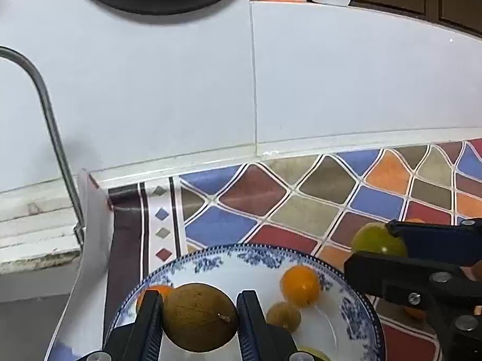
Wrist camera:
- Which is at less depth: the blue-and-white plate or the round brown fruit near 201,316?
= round brown fruit
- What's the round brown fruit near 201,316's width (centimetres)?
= 2.5
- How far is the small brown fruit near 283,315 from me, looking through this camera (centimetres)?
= 23.5
